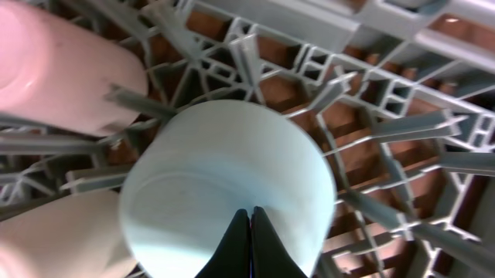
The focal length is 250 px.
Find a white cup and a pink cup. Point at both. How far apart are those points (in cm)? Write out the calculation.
White cup: pixel (233, 159), depth ≈ 10.6 cm
Pink cup: pixel (63, 65), depth ≈ 13.0 cm
Offset in the image plane ≈ 10.2 cm
Depth offset = 13.0 - 10.6 = 2.4 cm
Total distance = √(offset in the image plane² + depth offset²) = √(10.2² + 2.4²) = 10.5 cm
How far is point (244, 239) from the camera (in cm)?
7.0
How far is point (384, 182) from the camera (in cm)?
18.7
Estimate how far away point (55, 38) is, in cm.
12.7
